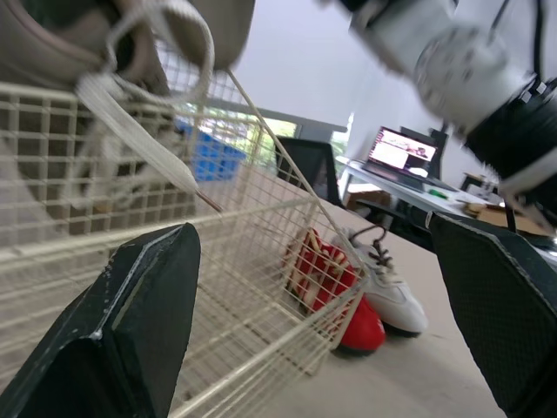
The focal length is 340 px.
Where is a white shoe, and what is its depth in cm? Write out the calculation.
Position in the image: (389, 295)
Edges: (364, 244), (412, 336)
Span in the image = √((412 - 364)² + (336 - 244)²) = 104 px
Actual span ≈ 11.9 cm
Distance from the camera = focal length × actual span / span in the image = 340 × 11.9 / 104 = 38.9 cm
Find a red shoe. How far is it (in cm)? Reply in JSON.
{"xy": [364, 335], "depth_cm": 32.7}
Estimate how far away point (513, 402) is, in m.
0.065
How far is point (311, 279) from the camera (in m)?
0.383
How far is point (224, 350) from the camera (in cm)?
28.5
